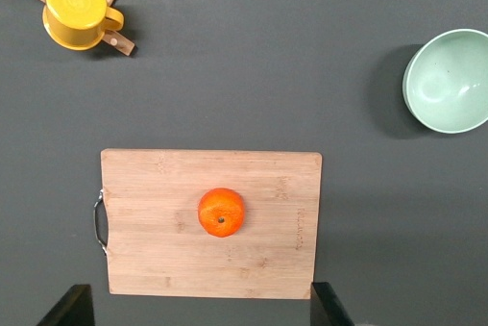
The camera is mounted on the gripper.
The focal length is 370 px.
(1) Robot self-check: advance 6 inches in gripper direction; still short of the fruit?
Solution: Yep
(2) Compute the lateral displacement of the bamboo cutting board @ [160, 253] from the center of the fingertips. Reply in plain English.
Solution: Roughly 4 inches left for the bamboo cutting board.
(3) Tell me how much farther the gripper must advance to line up with the bamboo cutting board. Reply in plain English.
Solution: Estimated 17 inches.
